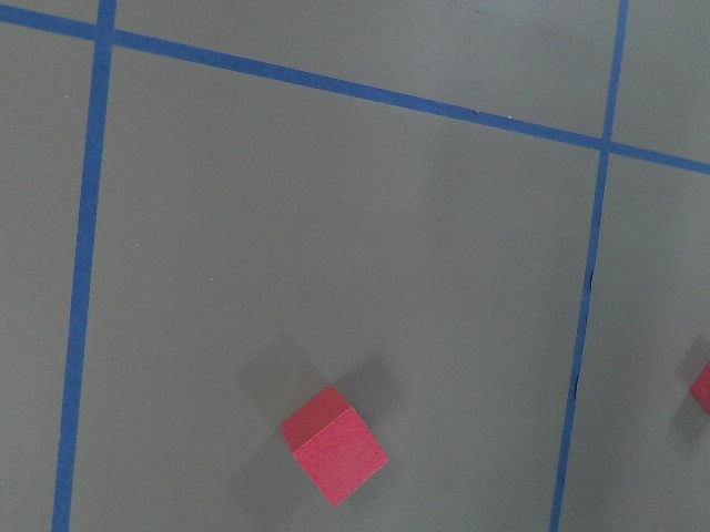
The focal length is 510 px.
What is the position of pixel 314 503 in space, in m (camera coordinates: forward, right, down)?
(0.392, -0.031, 0.180)

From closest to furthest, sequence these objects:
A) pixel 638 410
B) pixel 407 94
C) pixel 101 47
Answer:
pixel 101 47 → pixel 407 94 → pixel 638 410

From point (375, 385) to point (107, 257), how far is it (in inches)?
8.37

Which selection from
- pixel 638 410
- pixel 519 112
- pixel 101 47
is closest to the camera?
pixel 101 47

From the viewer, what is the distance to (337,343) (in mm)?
388

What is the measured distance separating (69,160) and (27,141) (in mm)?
25

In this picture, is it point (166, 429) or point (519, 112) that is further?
point (519, 112)

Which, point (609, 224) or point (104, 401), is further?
point (609, 224)

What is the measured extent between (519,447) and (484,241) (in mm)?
186

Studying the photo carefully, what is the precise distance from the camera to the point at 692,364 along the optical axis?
1.688ft

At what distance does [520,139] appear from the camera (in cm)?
42.6

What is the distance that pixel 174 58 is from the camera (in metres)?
0.334

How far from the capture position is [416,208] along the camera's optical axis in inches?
15.76

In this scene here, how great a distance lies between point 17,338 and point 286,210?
0.618 ft

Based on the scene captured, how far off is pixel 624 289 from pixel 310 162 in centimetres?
31.5

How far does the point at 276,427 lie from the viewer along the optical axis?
37.8 centimetres

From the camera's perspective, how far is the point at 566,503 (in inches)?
18.67

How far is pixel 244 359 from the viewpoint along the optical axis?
0.366 metres

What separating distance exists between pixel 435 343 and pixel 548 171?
0.176 meters

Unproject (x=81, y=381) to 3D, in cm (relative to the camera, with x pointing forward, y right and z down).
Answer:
(33.2, -17.7, 7.3)

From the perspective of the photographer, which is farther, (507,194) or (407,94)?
(507,194)

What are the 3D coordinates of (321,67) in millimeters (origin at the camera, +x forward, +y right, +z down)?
(366, -24, -143)

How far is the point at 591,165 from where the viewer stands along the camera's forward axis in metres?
0.452
